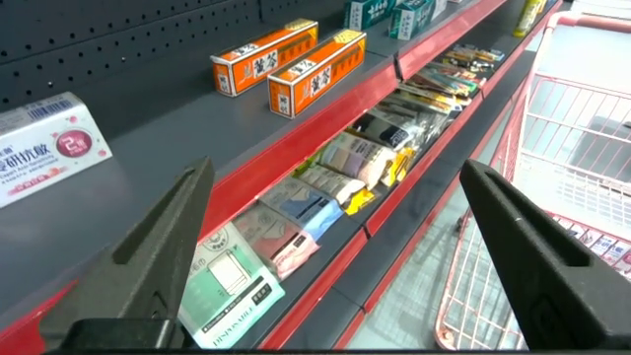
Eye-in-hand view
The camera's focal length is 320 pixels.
How far away does the surface at (x=432, y=135) sit from the point where this was shot? Give it in mm. Just the number. 1036
The red-edged shelf at (x=326, y=128) — depth? Give it in mm. Just the number. 401
Checking: how far is the surface at (x=138, y=66) from my camera right now? Give it in mm. Just the number. 518
Depth of the surface at (x=231, y=207) from the viewer? Give it in mm. Just the number. 316
ok so the surface at (x=453, y=131) and the surface at (x=183, y=109), which one is further away from the camera in this shot surface at (x=453, y=131)
In this image, which is closer: the surface at (x=382, y=33) or the surface at (x=384, y=59)? surface at (x=384, y=59)
